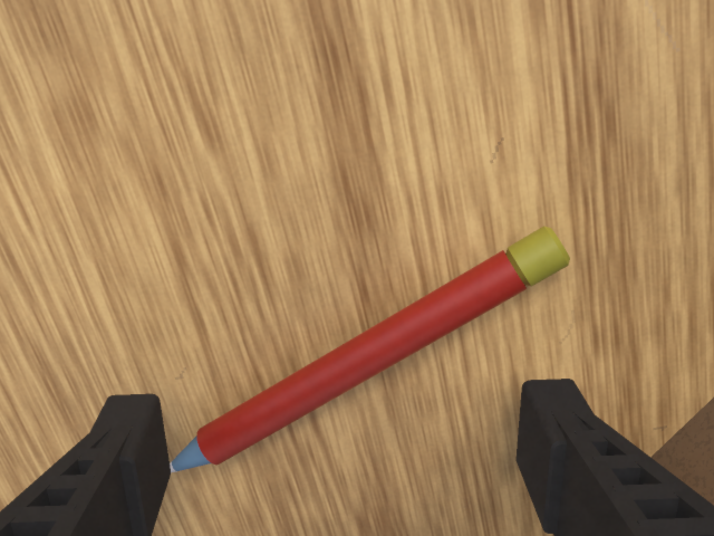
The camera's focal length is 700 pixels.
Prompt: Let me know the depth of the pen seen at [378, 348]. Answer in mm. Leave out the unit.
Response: 143

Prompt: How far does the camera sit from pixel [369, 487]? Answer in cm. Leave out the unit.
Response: 16.8

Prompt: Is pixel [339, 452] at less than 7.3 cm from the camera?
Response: no

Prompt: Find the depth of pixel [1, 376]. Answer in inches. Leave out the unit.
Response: 6.0

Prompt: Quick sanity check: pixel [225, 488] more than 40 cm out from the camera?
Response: no

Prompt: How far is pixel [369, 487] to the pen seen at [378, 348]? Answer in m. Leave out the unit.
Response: 0.044

